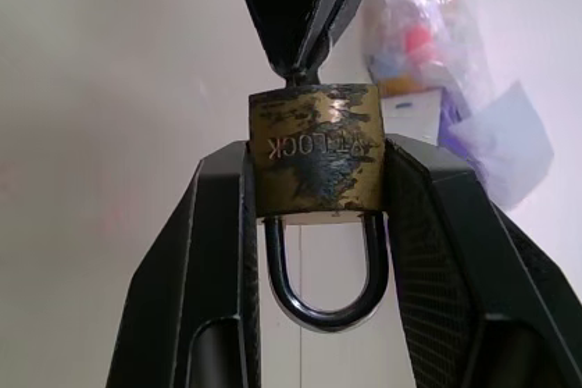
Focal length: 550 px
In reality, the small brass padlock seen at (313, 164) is 2.3 cm wide.
